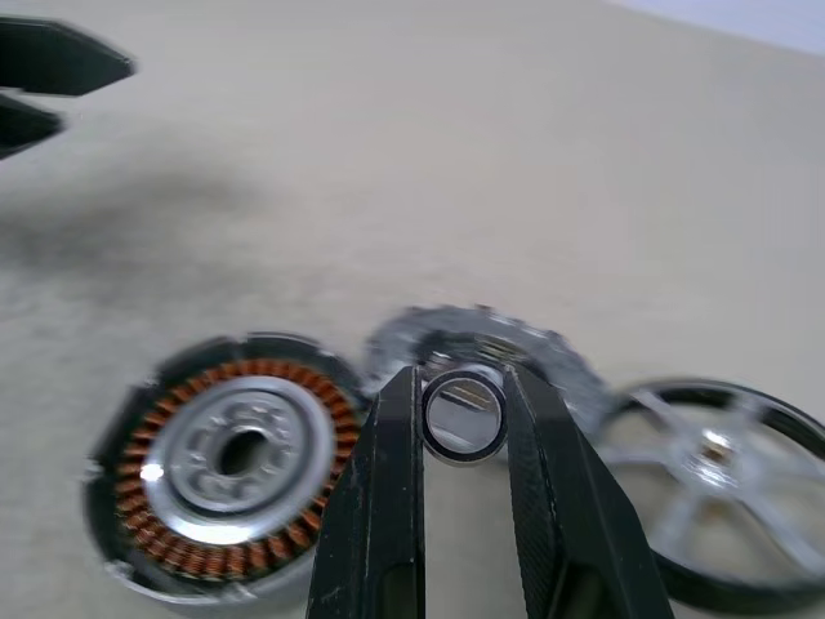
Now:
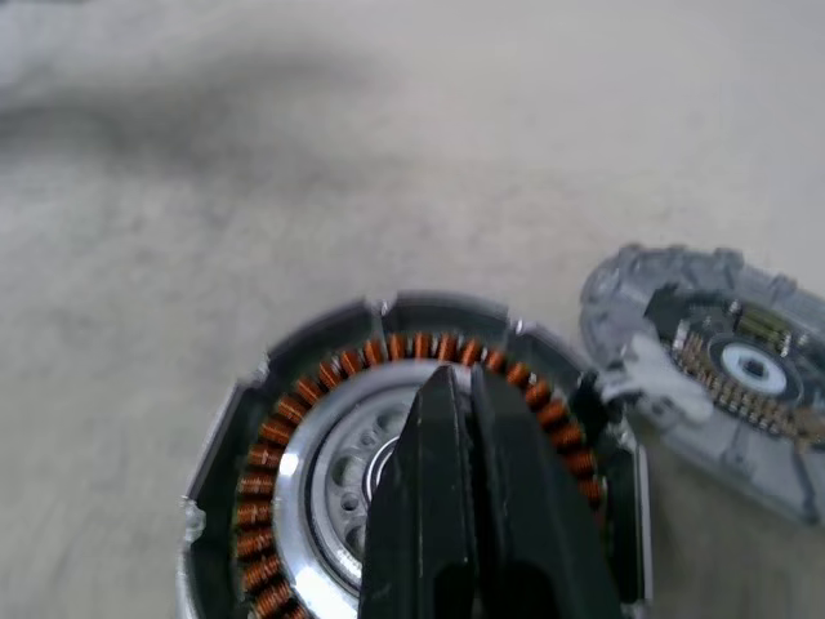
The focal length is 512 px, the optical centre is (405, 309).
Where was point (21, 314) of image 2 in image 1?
out of view
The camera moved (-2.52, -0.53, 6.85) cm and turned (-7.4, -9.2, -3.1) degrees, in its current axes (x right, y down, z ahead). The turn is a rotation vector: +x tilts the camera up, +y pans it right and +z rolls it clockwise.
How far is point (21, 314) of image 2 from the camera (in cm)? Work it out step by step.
Same point in image 1: out of view, so can't triangulate
Depth by eye: about 15.7 cm
